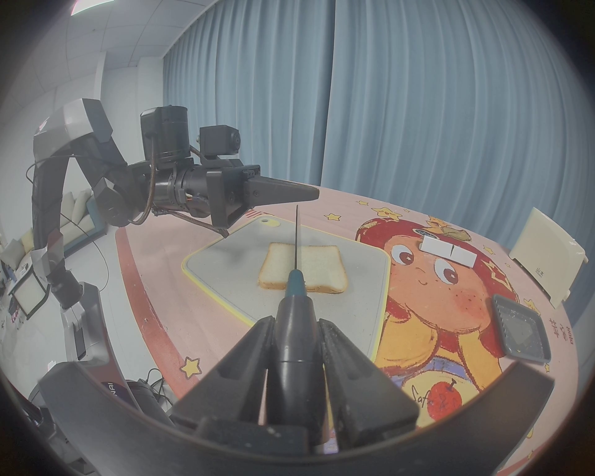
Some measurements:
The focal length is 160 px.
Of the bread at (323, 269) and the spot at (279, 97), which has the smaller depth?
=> bread at (323, 269)
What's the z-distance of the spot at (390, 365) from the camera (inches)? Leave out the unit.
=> 4.1
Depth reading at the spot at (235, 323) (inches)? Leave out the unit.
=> 5.4
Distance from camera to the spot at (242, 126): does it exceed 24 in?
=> yes
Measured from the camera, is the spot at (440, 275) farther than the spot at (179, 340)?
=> yes
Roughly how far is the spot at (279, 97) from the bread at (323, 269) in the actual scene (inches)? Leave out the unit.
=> 50.6
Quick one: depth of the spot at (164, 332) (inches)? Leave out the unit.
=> 4.5
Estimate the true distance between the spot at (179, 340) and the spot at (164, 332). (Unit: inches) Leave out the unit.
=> 0.8
